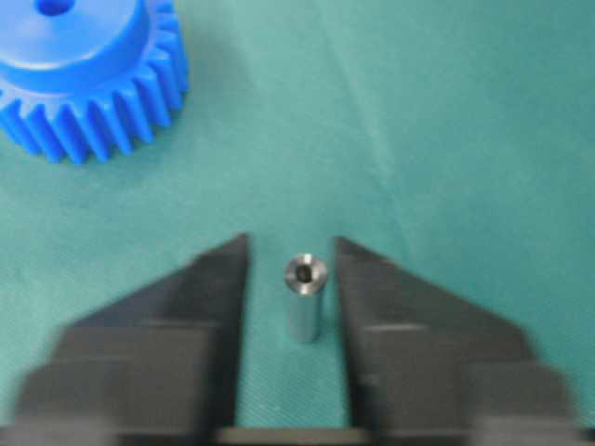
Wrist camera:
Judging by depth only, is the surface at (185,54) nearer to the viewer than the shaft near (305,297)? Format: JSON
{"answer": false}
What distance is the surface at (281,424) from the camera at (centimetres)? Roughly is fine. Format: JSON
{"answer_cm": 19}
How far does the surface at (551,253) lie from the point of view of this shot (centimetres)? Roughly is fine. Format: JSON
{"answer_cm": 21}
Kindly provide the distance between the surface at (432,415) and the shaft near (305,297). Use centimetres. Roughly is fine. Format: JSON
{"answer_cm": 8}
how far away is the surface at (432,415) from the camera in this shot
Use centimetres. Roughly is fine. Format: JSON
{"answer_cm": 8}
